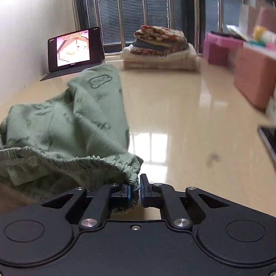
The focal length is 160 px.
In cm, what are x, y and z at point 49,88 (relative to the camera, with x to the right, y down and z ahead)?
(-30.8, -17.5, 47.6)

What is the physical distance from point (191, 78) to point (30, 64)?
70.8cm

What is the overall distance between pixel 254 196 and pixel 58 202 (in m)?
0.206

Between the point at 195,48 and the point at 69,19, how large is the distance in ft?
2.599

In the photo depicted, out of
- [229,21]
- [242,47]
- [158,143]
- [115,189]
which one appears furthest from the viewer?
[229,21]

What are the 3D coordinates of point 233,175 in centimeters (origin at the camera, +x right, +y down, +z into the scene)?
(12.7, 4.9, 17.7)

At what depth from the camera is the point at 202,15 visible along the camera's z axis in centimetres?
58.3

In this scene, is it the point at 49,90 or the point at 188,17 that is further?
the point at 188,17

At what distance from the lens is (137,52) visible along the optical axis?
483 mm

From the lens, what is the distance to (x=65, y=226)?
4.9 centimetres

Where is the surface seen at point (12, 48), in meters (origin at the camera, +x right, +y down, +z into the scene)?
(-0.537, -0.386, 0.438)

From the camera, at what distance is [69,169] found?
0.120 m

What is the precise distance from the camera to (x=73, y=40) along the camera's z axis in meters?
0.614

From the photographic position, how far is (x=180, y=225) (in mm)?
53

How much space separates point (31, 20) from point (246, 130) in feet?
3.066

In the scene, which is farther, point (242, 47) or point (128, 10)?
point (128, 10)

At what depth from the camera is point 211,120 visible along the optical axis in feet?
0.894

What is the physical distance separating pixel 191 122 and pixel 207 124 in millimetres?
30

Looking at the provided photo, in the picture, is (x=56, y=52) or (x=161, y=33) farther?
(x=56, y=52)

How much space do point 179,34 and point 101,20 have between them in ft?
1.640

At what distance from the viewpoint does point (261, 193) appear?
0.490ft

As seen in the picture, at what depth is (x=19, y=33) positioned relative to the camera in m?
0.444

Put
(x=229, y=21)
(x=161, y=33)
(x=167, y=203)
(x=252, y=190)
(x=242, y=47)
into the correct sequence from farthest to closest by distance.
(x=229, y=21), (x=161, y=33), (x=242, y=47), (x=252, y=190), (x=167, y=203)
